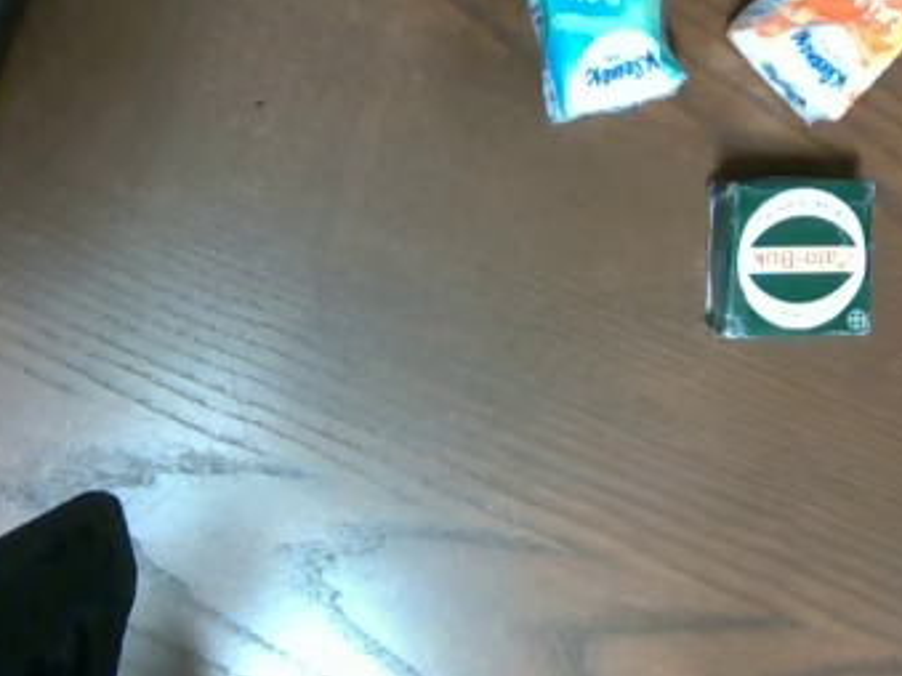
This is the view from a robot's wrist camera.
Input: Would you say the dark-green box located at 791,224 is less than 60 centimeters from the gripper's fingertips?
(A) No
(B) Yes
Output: B
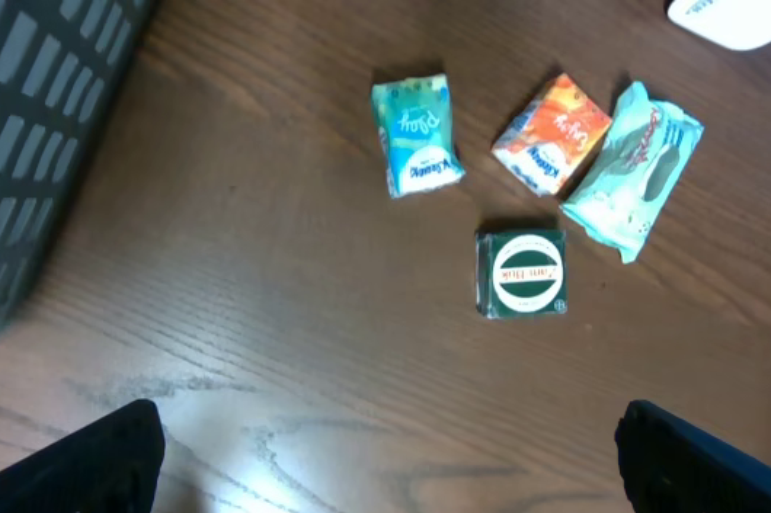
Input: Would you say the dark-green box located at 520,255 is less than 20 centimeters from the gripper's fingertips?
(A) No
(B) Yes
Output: A
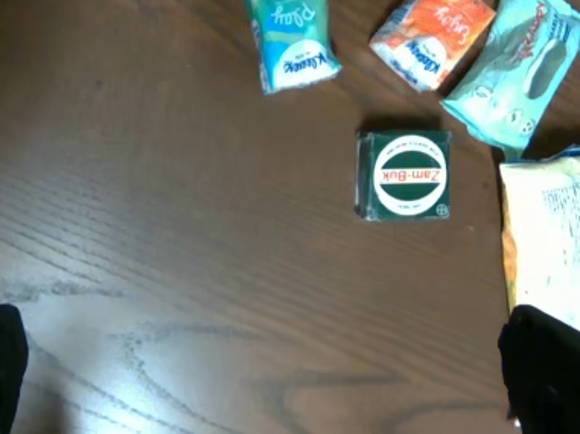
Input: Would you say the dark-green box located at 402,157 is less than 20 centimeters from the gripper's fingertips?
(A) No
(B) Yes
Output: A
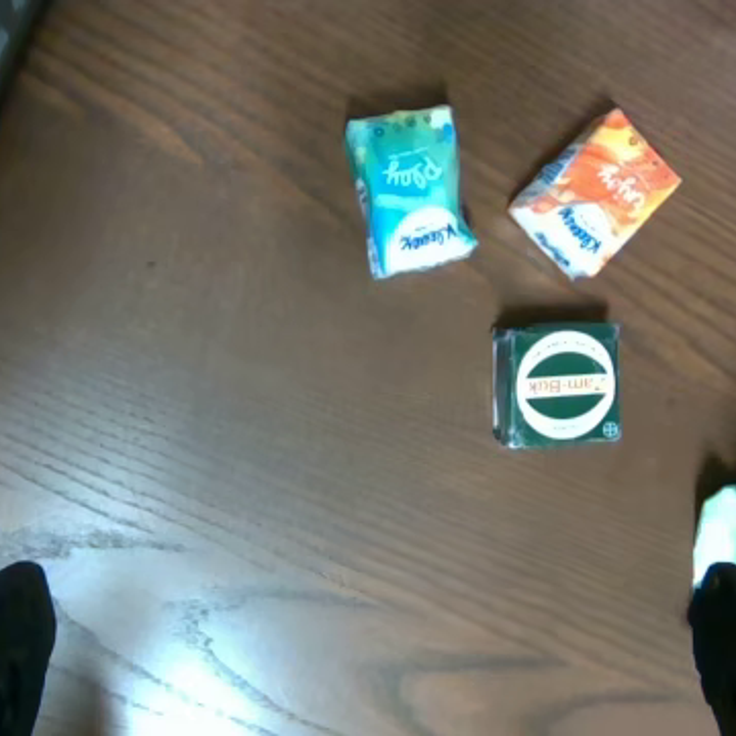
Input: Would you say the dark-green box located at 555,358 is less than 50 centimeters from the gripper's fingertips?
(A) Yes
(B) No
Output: A
